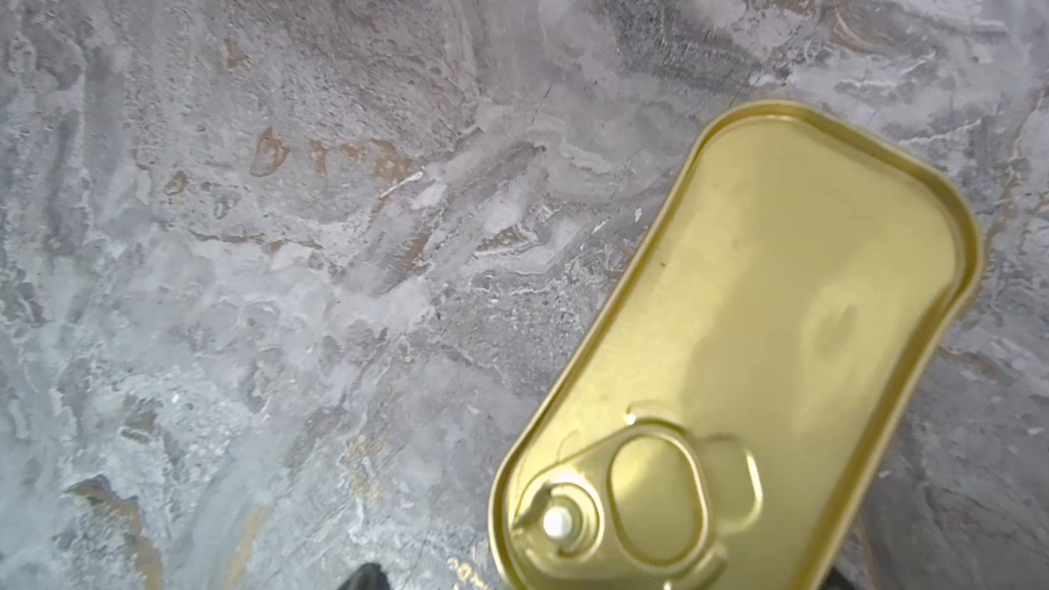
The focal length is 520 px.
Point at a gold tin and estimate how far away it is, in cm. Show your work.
Position in the image: (689, 467)
Opposite edges: (584, 338), (872, 478)
Apparent size = sqrt((872 - 584)^2 + (478 - 338)^2) = 320 px
Physical size: about 5.4 cm
Distance = focal length * physical size / apparent size = 520 * 5.4 / 320 = 8.8 cm
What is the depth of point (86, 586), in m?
0.15
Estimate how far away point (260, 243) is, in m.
0.17
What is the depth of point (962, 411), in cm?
13.2
